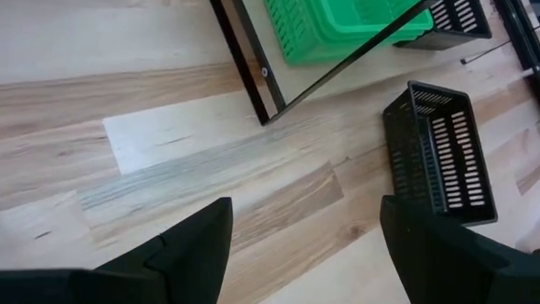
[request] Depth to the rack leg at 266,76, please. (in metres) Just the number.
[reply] 0.254
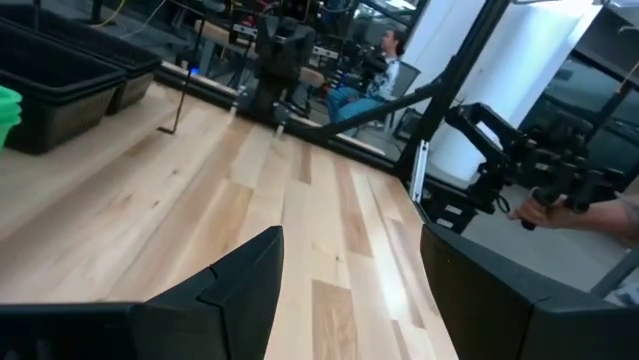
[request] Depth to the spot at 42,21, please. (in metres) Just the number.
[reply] 0.398
